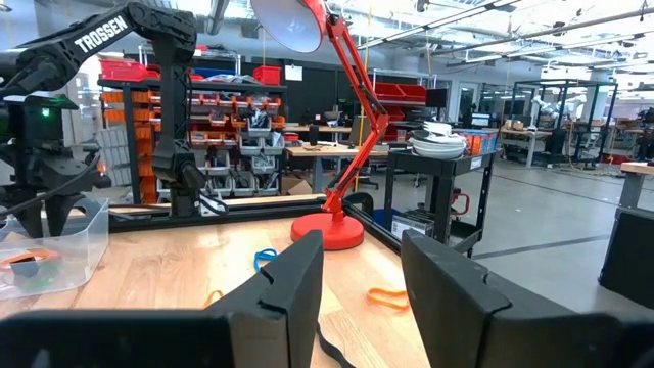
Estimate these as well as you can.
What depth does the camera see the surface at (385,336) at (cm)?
38.3 centimetres
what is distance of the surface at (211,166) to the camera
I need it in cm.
222.7 centimetres
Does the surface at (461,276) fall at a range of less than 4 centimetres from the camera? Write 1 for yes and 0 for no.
0
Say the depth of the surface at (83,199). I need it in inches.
23.1 inches
